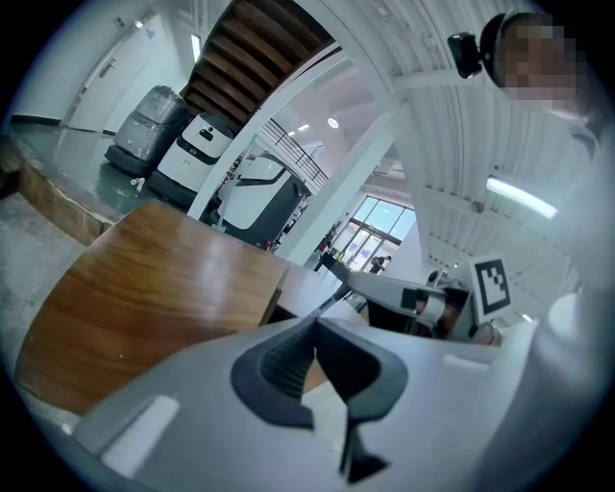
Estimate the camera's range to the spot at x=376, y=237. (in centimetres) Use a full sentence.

Measured from the camera, the spot at x=376, y=237 is 602.8 centimetres away.

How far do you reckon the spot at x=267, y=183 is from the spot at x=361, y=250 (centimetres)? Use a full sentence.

The actual distance between the spot at x=267, y=183 and the spot at x=361, y=250 is close to 565.6 centimetres.

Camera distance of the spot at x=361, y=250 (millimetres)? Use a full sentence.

The spot at x=361, y=250 has a depth from the camera of 6207 millimetres.

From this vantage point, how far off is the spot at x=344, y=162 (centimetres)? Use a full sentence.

The distance from the camera to the spot at x=344, y=162 is 128.6 centimetres.

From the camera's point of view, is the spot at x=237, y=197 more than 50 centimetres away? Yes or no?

Yes

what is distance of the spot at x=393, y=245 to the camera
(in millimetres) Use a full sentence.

The range from the camera to the spot at x=393, y=245 is 5509 millimetres.

